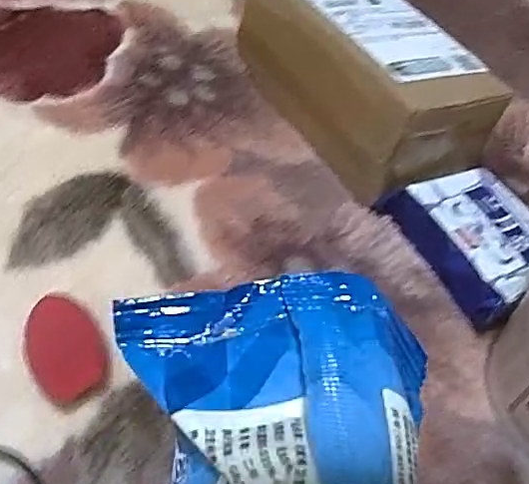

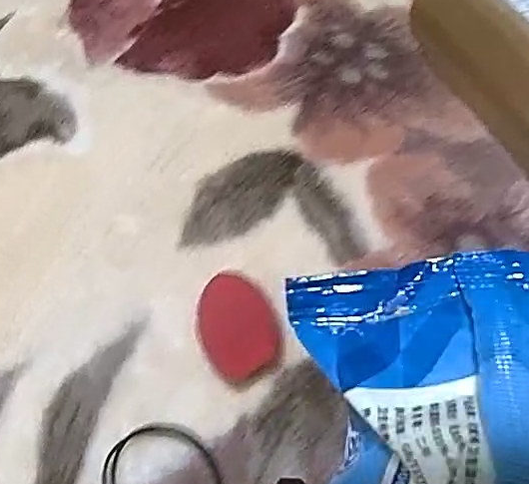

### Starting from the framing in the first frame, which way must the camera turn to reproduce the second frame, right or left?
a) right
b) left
b

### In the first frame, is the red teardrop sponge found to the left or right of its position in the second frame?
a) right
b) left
b

